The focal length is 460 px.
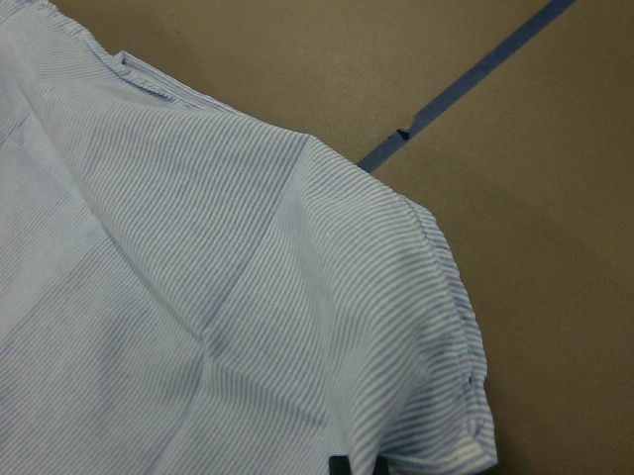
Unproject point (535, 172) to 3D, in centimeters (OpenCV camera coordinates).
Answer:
(10.7, -3.1, 22.5)

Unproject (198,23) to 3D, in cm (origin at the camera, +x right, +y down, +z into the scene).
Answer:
(-8.8, -15.6, 33.6)

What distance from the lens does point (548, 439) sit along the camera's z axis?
0.189m

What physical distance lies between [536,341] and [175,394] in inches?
6.70

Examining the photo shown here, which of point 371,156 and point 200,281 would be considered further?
point 371,156

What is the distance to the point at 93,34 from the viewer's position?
0.367 metres

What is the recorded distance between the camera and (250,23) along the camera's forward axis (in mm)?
320

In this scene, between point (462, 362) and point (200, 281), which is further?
point (200, 281)

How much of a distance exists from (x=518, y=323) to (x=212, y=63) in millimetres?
253

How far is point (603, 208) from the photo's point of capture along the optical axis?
0.212m

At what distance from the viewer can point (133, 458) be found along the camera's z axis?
8.71 inches

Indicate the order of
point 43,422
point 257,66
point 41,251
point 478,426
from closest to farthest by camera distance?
point 478,426
point 43,422
point 41,251
point 257,66

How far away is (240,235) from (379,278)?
0.279 feet

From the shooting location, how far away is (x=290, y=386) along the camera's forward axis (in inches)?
7.97

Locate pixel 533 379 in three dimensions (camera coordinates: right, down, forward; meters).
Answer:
(0.093, 0.062, 0.197)

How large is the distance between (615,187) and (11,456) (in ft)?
1.070

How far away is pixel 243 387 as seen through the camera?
0.693 ft

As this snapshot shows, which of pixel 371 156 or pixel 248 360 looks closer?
pixel 248 360

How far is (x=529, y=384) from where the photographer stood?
0.197 m

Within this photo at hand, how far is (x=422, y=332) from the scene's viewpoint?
0.539ft

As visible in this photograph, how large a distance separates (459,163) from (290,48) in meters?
0.140

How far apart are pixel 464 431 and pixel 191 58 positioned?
290 millimetres

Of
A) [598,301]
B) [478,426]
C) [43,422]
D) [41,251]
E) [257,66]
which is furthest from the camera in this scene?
[257,66]
